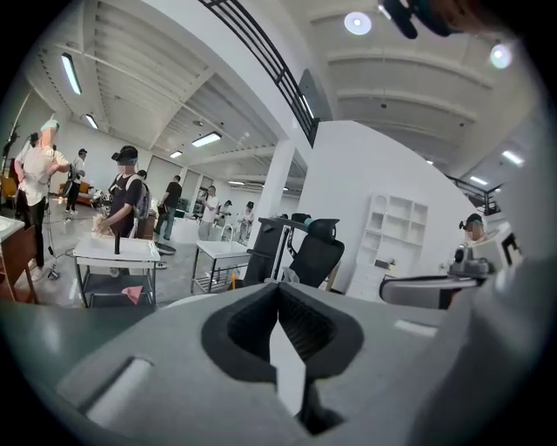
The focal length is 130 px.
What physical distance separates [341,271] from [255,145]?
324.0 cm

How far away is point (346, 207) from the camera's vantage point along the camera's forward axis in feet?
7.369

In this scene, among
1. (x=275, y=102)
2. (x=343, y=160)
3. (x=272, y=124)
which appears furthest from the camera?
(x=343, y=160)

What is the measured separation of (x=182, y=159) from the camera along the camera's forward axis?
14.222 feet

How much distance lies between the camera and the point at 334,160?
2478 mm

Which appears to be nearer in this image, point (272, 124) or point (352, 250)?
point (272, 124)

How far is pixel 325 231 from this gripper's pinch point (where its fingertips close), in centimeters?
78.0

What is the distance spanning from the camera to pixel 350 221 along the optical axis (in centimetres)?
218.1

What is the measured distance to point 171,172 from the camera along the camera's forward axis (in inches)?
170.00

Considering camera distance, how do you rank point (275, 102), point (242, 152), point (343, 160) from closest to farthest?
1. point (275, 102)
2. point (343, 160)
3. point (242, 152)

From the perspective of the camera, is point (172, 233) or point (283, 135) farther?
point (172, 233)

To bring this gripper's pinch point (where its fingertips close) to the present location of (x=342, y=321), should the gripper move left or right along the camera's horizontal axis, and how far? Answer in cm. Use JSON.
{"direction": "right", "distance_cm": 2.3}

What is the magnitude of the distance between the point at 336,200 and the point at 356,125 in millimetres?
1911

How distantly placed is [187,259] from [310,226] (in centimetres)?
277.8

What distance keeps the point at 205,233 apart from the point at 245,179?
2655 millimetres

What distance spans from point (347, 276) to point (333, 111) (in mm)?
5192

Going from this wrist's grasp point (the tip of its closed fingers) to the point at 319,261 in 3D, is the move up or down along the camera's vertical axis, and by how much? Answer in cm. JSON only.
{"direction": "down", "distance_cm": 20.5}

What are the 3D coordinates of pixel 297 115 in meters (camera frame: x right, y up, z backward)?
(0.370, 2.189, -2.270)

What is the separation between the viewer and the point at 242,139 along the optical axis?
105.18 inches

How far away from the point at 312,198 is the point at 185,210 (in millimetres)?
5305

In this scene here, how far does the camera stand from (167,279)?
5.248 ft

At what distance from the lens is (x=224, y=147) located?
10.621 feet

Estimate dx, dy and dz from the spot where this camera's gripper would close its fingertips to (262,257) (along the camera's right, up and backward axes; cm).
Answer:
(-16.1, -27.4, -105.6)

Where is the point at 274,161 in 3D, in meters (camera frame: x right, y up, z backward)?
(-0.076, 0.972, -2.022)

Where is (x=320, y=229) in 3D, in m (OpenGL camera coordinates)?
(0.291, -0.057, -0.899)

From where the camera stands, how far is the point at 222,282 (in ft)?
6.345

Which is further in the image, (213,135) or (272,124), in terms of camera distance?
(213,135)
